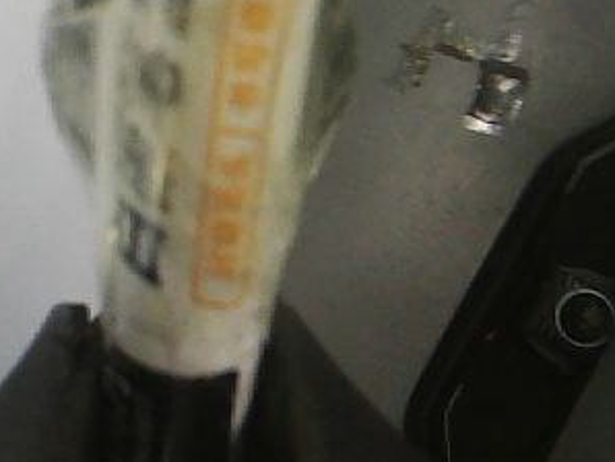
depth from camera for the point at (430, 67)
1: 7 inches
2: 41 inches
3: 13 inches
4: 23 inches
2: 41 inches
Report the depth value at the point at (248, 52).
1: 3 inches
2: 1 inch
1: 3 inches
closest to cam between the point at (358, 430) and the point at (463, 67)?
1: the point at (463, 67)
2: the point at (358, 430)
2: the point at (358, 430)
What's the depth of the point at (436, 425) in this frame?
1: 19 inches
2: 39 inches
2: 39 inches
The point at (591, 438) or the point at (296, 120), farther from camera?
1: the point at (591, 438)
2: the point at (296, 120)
1: the point at (591, 438)
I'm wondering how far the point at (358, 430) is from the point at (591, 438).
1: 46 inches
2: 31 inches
2: 31 inches
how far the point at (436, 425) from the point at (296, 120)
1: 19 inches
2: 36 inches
2: 36 inches
